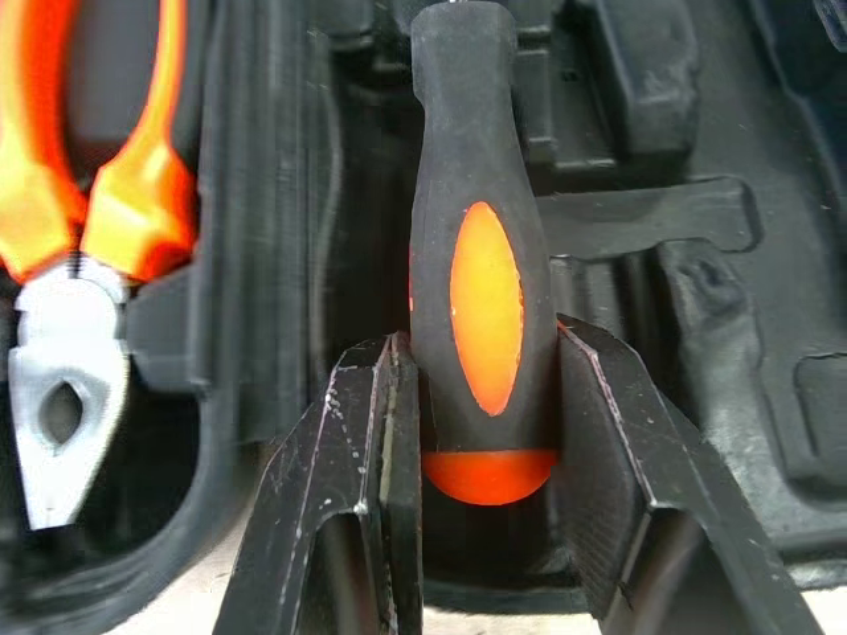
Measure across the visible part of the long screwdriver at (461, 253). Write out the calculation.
Physical span ≈ 2.2 cm
Edge pixels: (410, 255), (544, 251)
Apparent span = √((544 - 410)² + (255 - 251)²) = 134 px
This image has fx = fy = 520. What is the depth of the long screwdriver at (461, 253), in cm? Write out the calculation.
Depth = focal length · physical span / apparent span = 520 · 2.2 / 134 = 8.5 cm
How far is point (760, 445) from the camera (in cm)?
9.4
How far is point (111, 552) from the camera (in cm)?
8.7
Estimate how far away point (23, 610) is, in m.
0.081
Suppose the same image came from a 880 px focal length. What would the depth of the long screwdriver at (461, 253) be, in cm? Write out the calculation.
Depth = focal length · physical span / apparent span = 880 · 2.2 / 134 = 14.4 cm
